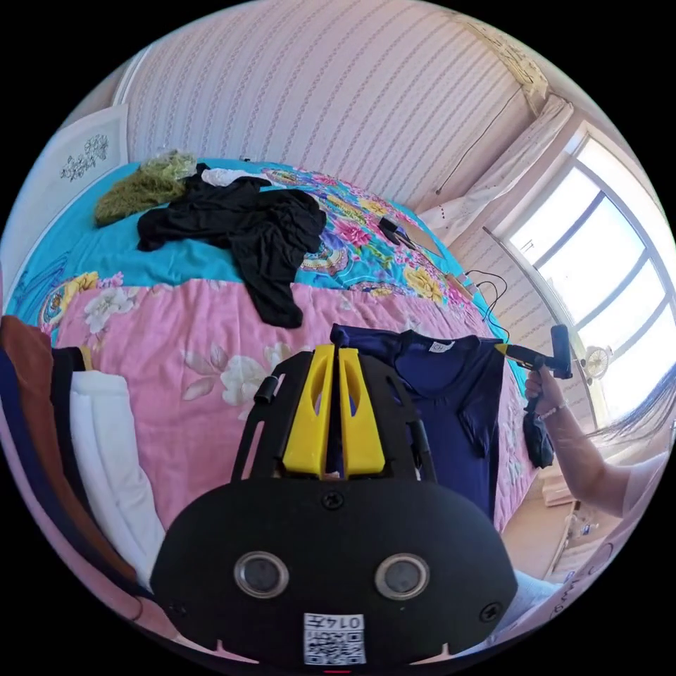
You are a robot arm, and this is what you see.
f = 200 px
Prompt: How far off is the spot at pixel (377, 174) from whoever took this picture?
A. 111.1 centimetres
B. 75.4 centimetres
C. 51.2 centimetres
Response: A

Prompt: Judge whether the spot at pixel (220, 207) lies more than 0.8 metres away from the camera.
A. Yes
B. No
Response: B

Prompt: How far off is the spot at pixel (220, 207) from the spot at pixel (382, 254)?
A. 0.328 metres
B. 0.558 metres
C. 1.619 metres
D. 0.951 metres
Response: B

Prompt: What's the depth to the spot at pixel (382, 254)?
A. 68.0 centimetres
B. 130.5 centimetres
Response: A

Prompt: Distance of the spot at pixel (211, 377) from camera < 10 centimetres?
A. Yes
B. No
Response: B

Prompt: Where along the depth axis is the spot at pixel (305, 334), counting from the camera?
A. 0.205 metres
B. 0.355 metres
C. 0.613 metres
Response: B

